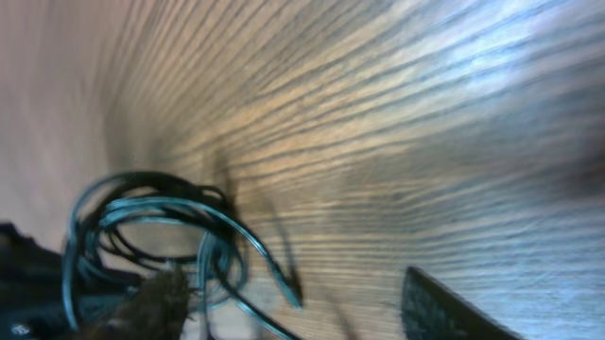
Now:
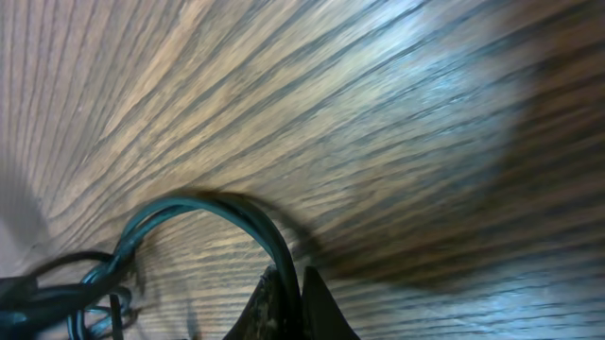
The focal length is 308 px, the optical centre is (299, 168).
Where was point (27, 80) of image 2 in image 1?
[197, 38]
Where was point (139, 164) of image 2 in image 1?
[293, 120]
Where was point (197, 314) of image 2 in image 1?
[297, 257]
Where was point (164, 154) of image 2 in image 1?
[326, 113]
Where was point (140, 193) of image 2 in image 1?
[283, 144]
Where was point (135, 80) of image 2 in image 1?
[321, 50]
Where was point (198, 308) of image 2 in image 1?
[304, 251]
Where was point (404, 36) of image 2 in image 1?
out of view
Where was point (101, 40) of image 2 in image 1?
[298, 13]
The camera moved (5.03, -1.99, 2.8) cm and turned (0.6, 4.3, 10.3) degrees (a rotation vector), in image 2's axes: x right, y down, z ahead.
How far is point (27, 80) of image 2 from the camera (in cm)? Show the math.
Same point in image 1: (197, 38)
Lens distortion: small
Corrected for the turn = (197, 38) rotated by (-0.6, -4.3, -10.3) degrees = (149, 61)
Parallax in x = 149 - 27 = 122 px
Pixels from centre = 149 - 299 = -150 px
Depth = (focal length · move right - pixels from centre · move ahead) / parallax = (308 · 5.03 - (-150) · 2.8) / 122 = (1549.24 - (-420)) / 122 = 1969.24 / 122 = 16.1 cm
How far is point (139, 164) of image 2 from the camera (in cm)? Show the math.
Same point in image 1: (293, 120)
Lens distortion: small
Corrected for the turn = (293, 120) rotated by (-0.6, -4.3, -10.3) degrees = (262, 127)
Parallax in x = 262 - 139 = 123 px
Pixels from centre = 262 - 299 = -37 px
Depth = (focal length · move right - pixels from centre · move ahead) / parallax = (308 · 5.03 - (-37) · 2.8) / 123 = (1549.24 - (-103.6)) / 123 = 1652.84 / 123 = 13.4 cm
